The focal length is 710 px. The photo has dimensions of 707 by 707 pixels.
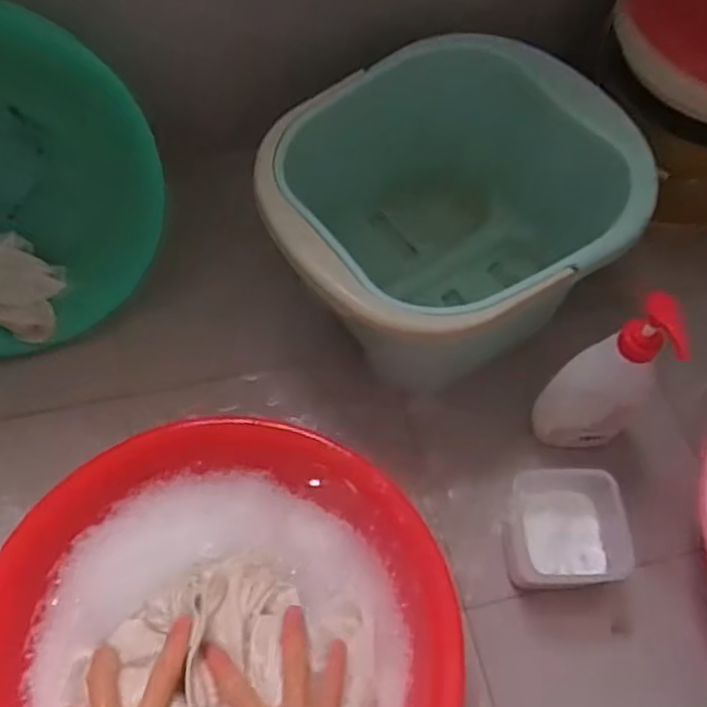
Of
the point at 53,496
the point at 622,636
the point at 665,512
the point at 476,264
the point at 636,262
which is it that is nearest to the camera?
the point at 53,496

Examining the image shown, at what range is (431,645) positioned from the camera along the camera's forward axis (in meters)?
0.57

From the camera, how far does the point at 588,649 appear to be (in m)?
0.67

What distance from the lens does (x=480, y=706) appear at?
0.66m

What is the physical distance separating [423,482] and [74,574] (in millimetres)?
351

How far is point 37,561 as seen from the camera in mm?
590

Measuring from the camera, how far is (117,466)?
625mm

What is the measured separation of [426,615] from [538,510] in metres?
0.20

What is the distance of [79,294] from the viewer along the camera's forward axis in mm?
798

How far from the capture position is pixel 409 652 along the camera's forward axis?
1.968 ft

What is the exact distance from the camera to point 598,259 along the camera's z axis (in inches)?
25.40

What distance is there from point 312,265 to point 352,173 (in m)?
0.27

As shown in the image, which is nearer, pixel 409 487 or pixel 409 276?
pixel 409 487

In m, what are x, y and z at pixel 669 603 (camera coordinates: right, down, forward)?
(0.305, 0.241, 0.685)

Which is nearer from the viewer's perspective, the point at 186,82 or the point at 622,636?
the point at 622,636

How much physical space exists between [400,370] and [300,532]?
0.732ft

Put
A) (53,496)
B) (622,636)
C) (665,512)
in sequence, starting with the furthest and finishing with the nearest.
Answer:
(665,512) > (622,636) > (53,496)

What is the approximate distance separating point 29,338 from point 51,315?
0.04 metres

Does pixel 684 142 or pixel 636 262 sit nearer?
pixel 684 142

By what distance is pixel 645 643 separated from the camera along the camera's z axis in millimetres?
677

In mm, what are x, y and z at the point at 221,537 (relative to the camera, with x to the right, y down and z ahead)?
(-116, 162, 624)

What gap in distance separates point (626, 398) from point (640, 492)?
14.2 centimetres

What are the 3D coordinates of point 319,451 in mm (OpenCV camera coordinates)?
(-31, 88, 638)
